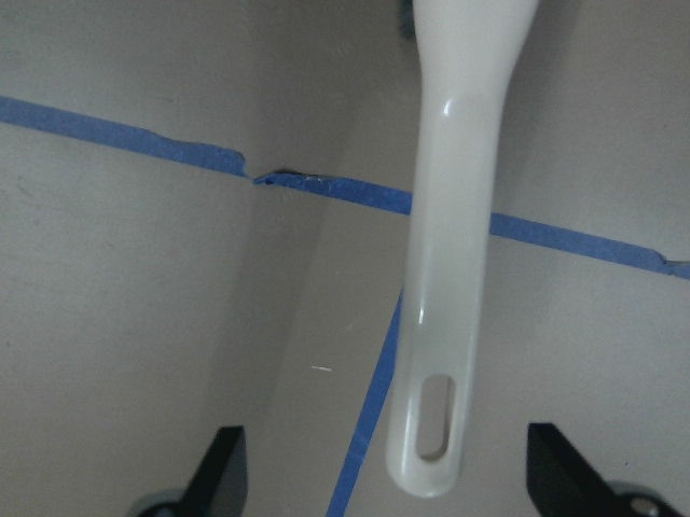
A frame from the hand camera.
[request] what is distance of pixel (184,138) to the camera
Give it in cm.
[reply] 19.9 cm.
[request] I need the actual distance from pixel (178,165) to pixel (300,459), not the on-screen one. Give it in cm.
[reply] 16.4 cm.
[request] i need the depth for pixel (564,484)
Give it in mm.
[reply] 121 mm.
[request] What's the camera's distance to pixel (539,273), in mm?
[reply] 226 mm.
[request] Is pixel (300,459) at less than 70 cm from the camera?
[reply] Yes.
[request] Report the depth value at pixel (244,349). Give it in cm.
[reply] 23.8 cm.
